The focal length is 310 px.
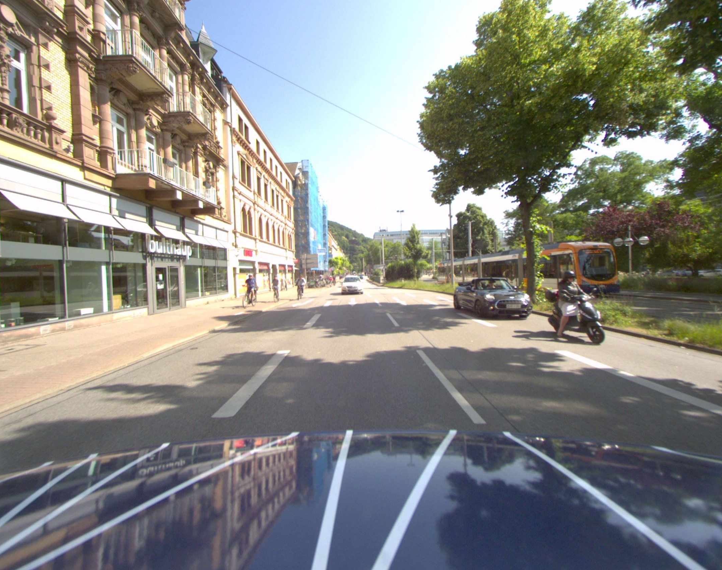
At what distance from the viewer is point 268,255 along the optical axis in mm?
30951

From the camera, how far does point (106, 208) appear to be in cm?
1038

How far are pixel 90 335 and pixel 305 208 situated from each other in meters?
42.3

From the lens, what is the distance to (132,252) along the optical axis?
12.5 m

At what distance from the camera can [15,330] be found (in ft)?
26.0

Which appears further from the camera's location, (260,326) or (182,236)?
(182,236)

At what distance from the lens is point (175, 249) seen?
14840 millimetres

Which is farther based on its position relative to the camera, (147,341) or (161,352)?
(147,341)

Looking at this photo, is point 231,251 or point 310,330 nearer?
point 310,330

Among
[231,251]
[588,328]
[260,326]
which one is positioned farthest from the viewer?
[231,251]

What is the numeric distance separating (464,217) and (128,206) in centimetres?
6016

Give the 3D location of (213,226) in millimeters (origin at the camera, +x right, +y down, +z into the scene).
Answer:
(-9393, -3730, 19019)

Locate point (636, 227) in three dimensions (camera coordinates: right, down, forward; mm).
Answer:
(24897, -5282, 28566)

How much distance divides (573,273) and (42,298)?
29.1 m

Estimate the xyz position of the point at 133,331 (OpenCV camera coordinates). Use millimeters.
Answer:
(-7392, 1517, 9703)

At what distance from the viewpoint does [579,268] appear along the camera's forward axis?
17.4 meters

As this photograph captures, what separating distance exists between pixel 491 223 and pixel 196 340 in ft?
210

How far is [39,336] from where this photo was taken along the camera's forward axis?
820 cm

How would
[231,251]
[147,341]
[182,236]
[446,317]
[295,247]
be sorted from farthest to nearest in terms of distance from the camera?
[295,247] > [231,251] > [182,236] > [446,317] > [147,341]

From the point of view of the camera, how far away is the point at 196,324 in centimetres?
1116

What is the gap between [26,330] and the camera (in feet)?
25.9

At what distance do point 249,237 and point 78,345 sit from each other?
18.5 meters

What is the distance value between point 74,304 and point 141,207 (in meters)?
4.33
